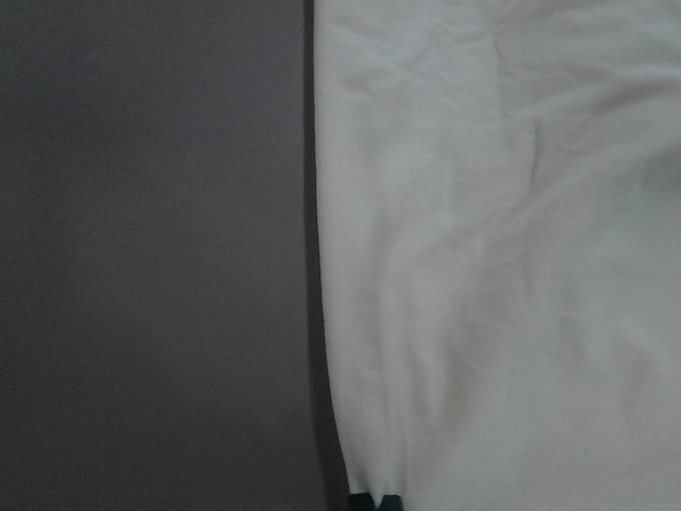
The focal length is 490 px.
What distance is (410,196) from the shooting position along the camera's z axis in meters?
0.180

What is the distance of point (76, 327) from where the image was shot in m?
0.156

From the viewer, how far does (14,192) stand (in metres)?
0.159

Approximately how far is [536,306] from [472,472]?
0.062 meters

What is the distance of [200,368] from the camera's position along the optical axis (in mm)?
160

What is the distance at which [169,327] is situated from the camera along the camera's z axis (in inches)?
6.31

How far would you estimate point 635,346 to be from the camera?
18.3cm

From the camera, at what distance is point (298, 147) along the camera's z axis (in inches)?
7.02

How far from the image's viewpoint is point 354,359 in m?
0.166

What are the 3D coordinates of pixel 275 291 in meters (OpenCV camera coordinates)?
(-0.022, 0.011, 0.168)

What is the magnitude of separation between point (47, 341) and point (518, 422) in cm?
15.7

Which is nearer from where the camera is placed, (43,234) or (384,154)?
(43,234)

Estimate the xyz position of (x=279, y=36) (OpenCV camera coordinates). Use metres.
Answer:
(-0.023, -0.083, 0.184)

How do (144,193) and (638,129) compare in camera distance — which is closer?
(144,193)

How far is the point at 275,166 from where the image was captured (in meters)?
0.176

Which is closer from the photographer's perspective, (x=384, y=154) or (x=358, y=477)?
(x=358, y=477)

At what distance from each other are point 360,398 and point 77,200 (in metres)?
0.113

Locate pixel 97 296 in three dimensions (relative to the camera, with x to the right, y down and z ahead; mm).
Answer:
(-78, 12, 158)

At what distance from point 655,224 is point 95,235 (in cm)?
20.4

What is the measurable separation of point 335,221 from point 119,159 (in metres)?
0.076

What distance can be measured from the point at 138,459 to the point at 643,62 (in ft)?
0.778
